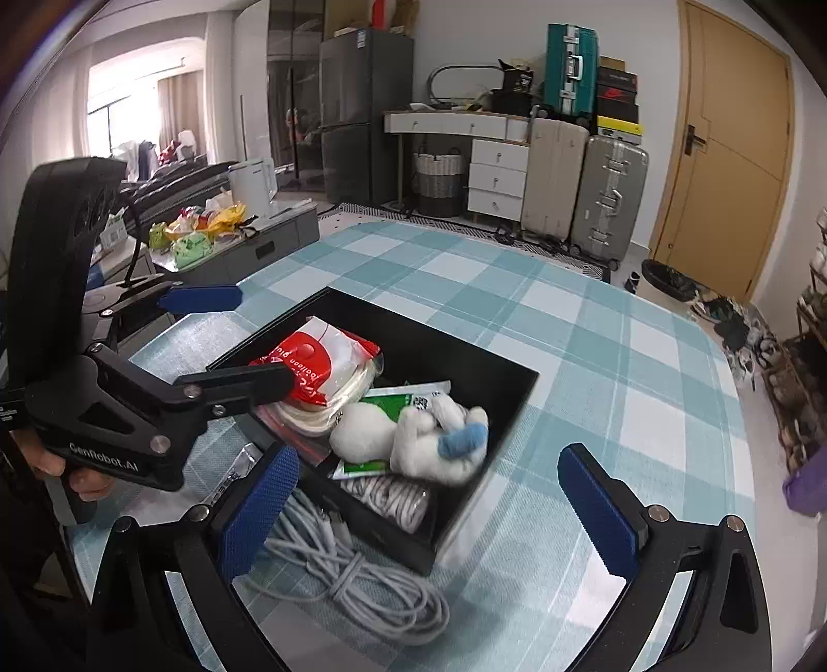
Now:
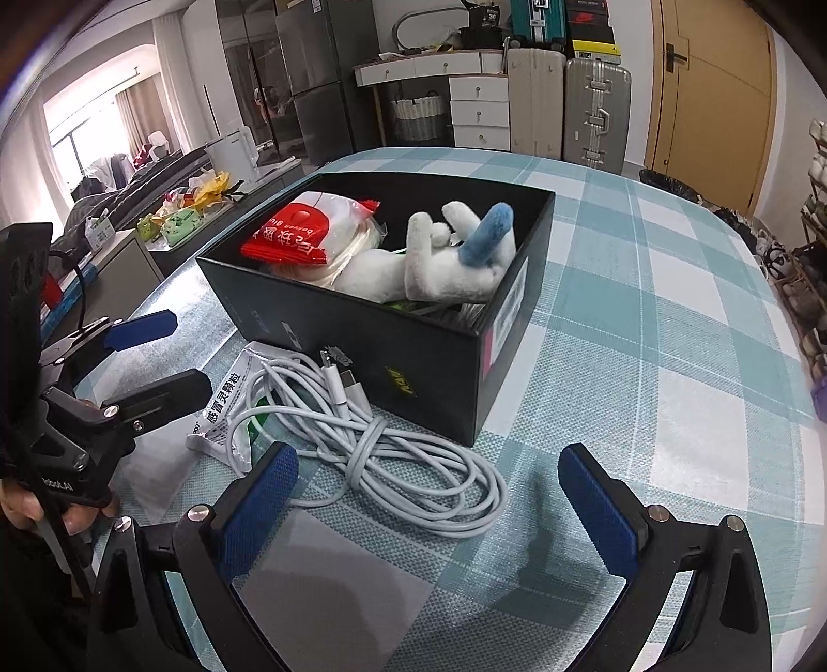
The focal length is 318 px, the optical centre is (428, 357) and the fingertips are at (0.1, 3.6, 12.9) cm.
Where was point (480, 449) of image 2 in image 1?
[434, 580]
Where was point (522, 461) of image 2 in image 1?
[464, 592]
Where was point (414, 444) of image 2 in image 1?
[383, 574]
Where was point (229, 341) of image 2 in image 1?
[230, 431]
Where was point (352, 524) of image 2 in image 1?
[330, 619]
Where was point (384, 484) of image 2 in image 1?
[357, 602]
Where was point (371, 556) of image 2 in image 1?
[342, 644]
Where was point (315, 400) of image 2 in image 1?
[311, 538]
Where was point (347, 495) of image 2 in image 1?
[327, 599]
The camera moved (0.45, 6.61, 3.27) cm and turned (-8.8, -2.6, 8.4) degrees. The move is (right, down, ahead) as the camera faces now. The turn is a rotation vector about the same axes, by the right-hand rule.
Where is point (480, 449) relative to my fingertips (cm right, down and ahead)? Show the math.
Match in image 1: (434, 580)
Lens distortion: too large to triangulate
Depth by eye ≈ 15.1 cm
Right of the camera ≈ 2.6 cm
Down from the camera ≈ 4.5 cm
From the fingertips = (right, down, depth) − fingertips = (2.6, 4.5, 15.1) − (0.1, 3.6, 12.9) = (2.5, 0.9, 2.2) cm
Between the fingers? no
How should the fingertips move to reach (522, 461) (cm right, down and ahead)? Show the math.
Match in image 1: (464, 592)
Lens distortion: too large to triangulate
Depth by eye ≈ 14.5 cm
Right of the camera ≈ 4.6 cm
Down from the camera ≈ 5.1 cm
From the fingertips = (right, down, depth) − fingertips = (4.6, 5.1, 14.5) − (0.1, 3.6, 12.9) = (4.5, 1.5, 1.6) cm
Between the fingers? maybe
